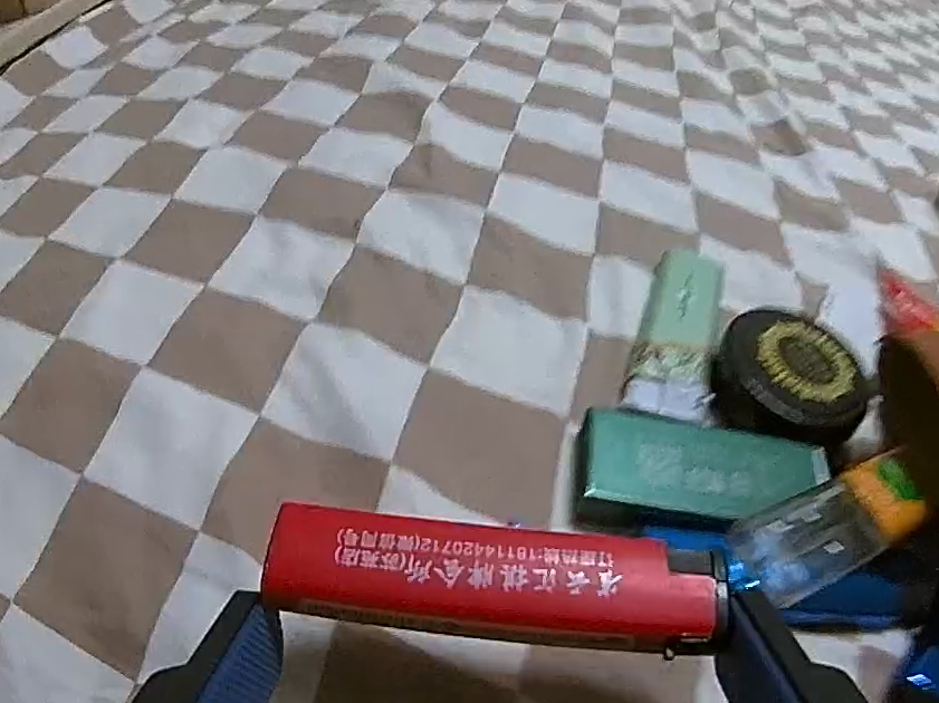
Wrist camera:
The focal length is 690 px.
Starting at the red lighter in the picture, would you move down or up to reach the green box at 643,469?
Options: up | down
up
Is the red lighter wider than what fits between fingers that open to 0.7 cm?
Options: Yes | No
Yes
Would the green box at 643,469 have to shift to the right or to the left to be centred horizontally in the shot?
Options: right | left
left
